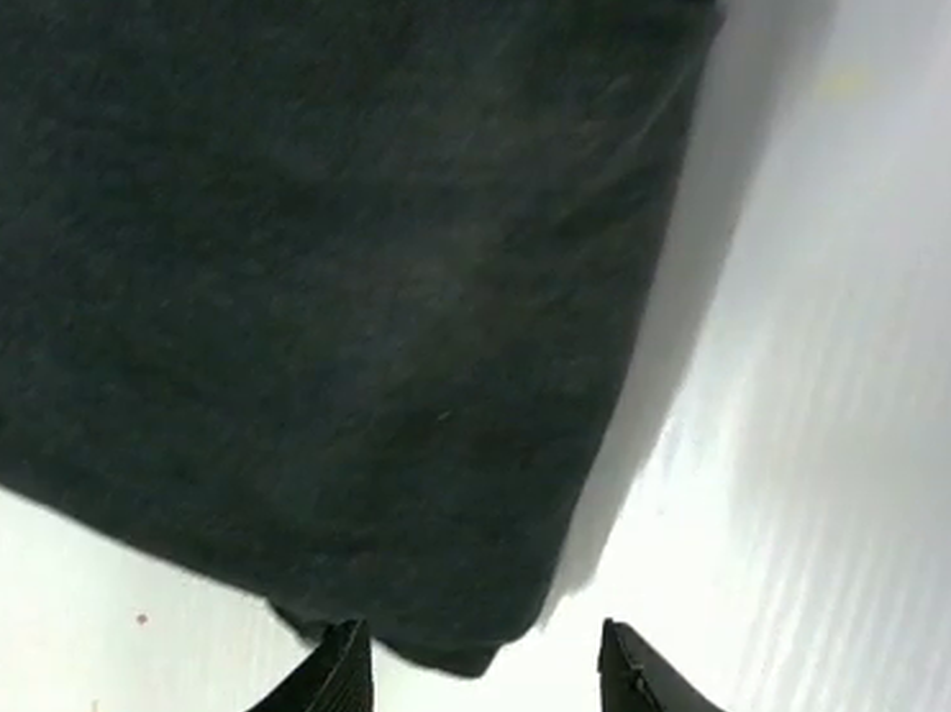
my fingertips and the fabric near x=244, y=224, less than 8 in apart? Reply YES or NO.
YES

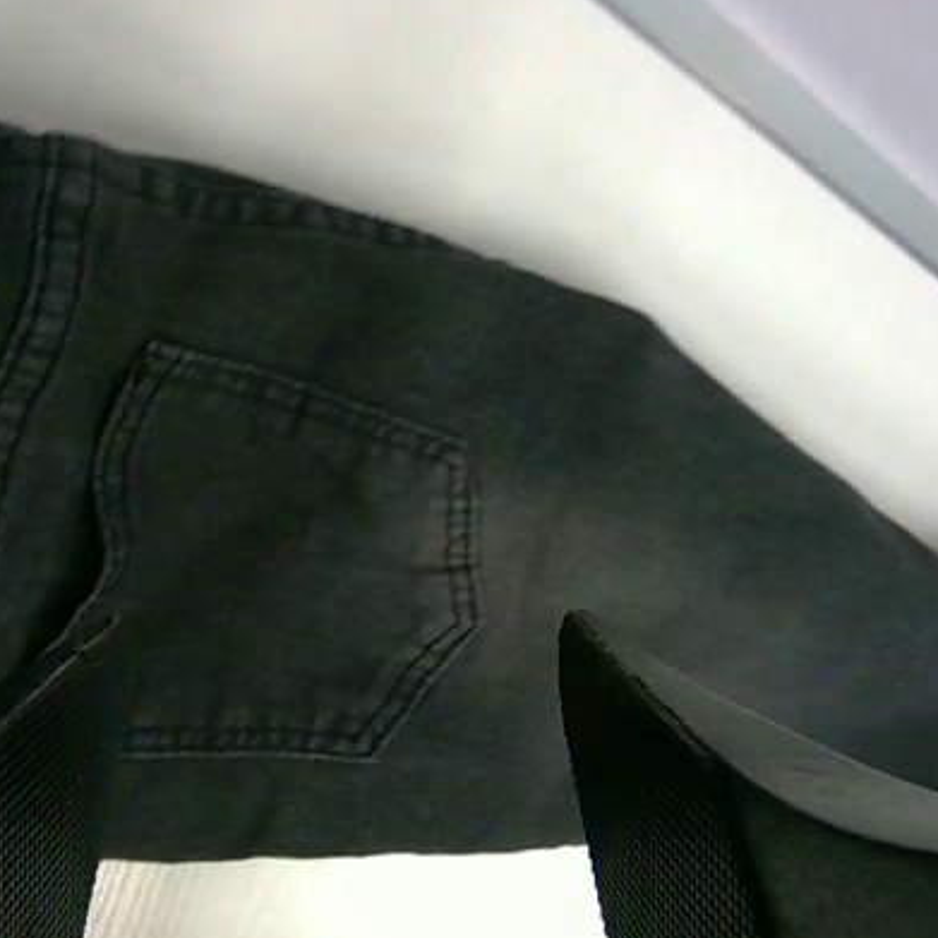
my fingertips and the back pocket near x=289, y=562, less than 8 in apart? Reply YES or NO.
YES

